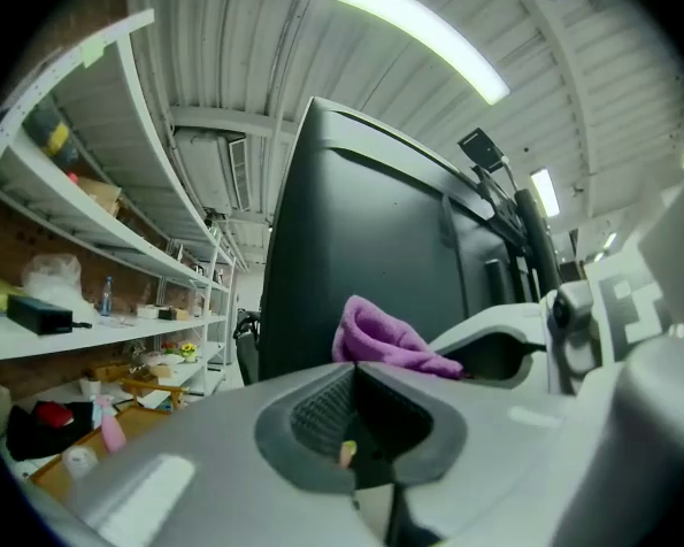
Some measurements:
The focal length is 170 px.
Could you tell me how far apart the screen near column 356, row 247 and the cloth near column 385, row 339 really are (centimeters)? 11.2cm
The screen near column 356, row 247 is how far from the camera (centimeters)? 20.5cm
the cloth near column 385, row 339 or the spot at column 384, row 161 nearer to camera the cloth near column 385, row 339
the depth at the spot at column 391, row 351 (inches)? 4.7in
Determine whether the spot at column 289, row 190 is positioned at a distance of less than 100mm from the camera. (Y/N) N
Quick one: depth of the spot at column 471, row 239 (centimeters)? 31.5cm
